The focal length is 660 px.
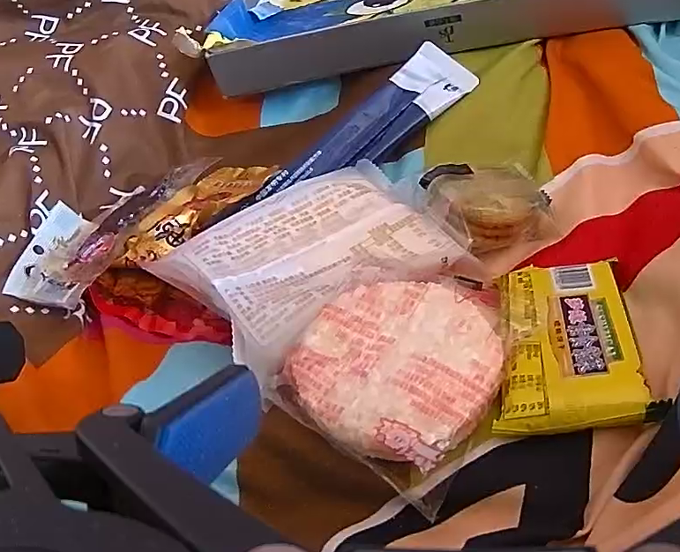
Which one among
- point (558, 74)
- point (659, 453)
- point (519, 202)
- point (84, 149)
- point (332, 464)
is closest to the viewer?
point (659, 453)

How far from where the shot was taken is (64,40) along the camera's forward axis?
46.5cm

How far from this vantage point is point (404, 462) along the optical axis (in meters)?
0.206

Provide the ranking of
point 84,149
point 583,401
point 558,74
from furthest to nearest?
point 84,149
point 558,74
point 583,401

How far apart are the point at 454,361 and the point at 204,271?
0.376 ft

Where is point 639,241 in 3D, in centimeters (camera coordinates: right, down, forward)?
(13.4, -1.4, 27.2)

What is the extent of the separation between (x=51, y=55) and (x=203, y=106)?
0.128 meters

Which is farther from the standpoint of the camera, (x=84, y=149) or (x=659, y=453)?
(x=84, y=149)

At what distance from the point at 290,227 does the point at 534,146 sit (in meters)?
0.143

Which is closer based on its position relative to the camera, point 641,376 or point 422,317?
point 641,376

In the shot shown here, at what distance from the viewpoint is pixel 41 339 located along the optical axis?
313 mm

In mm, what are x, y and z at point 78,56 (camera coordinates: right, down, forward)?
(-200, -154, 440)

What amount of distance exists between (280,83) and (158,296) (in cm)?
17.6

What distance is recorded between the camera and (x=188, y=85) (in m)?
0.466

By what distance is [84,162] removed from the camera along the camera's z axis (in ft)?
1.355

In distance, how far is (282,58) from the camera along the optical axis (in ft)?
1.366

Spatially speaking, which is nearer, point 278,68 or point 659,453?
point 659,453

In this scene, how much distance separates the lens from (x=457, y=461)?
0.208 metres

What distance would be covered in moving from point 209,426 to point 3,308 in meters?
0.271

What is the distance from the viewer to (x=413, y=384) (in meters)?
0.212

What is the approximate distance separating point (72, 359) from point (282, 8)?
1.223ft

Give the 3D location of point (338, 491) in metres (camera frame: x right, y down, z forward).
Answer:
(-0.003, 0.075, 0.220)

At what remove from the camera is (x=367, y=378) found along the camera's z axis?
0.712 feet
